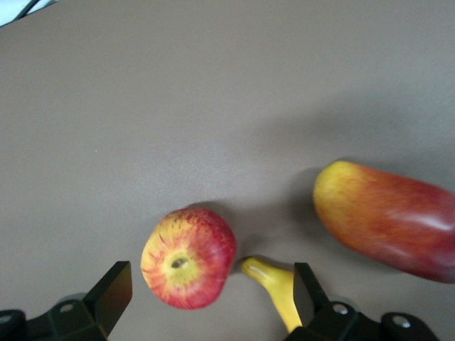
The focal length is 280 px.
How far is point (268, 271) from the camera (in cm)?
23.0
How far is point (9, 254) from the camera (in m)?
0.285
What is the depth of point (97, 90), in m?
0.262
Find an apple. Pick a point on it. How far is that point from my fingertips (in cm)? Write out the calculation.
Where the fingertips would meet: at (212, 277), depth ≈ 16.4 cm
Apple: at (189, 256), depth ≈ 19.1 cm
Forward = object depth - fingertip depth = 19.1 - 16.4 = 2.7 cm
Right of the fingertips ≈ -1.8 cm
Down from the fingertips ≈ -0.4 cm
Distance = √(forward² + right² + down²) = √(2.7² + (-1.8)² + (-0.4)²) = 3.3 cm
